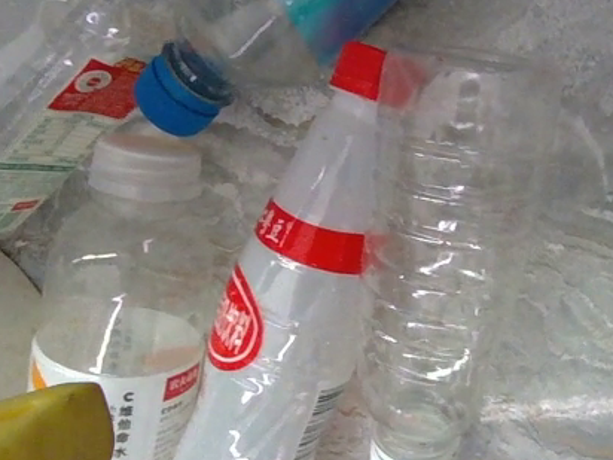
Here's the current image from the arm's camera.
### If I stand where the camera is, which way do I move my hand to go from the red-capped bottle seen at <286, 337> to the white-capped bottle seen at <122, 277>, left or right?
left

### To crop this photo so the white-capped bottle seen at <122, 277> is cut out but the red-capped bottle seen at <286, 337> stays in, which side should be trimmed: right or left?
left

